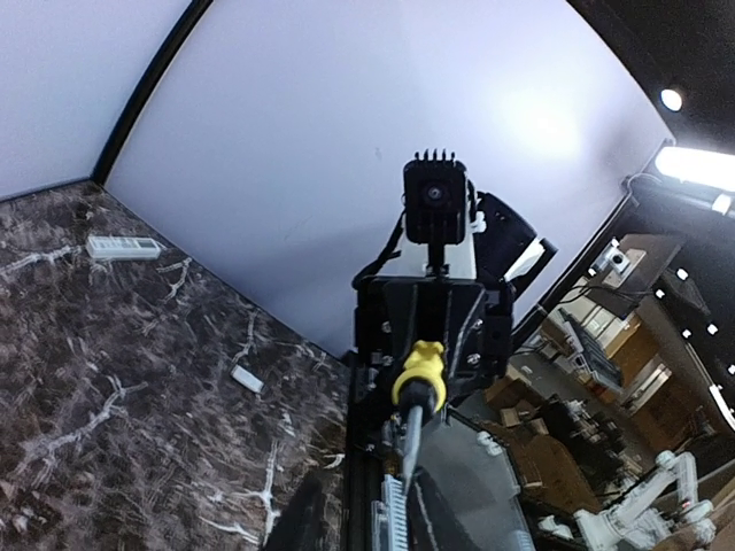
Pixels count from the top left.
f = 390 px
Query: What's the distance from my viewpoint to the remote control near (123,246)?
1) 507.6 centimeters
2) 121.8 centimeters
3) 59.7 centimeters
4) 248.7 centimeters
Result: 3) 59.7 centimeters
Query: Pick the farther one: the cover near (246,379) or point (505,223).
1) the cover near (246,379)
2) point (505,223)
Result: 1) the cover near (246,379)
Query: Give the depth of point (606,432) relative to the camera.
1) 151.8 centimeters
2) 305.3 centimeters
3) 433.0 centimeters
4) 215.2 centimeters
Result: 2) 305.3 centimeters
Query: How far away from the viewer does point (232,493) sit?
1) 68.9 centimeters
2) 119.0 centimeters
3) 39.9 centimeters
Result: 3) 39.9 centimeters
